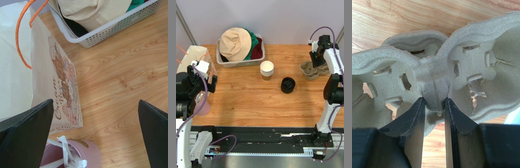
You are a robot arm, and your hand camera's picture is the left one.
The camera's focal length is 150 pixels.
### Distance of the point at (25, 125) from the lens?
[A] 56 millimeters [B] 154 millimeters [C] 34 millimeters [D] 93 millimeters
D

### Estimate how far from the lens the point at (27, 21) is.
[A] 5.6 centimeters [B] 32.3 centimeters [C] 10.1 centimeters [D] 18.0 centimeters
B

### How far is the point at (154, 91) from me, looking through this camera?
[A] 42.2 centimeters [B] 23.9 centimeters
A

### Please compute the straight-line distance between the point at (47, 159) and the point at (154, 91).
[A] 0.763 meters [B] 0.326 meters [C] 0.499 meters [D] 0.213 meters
B

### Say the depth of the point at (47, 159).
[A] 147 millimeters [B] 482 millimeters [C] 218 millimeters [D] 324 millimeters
D

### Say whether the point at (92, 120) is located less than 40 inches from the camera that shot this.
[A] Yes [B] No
A

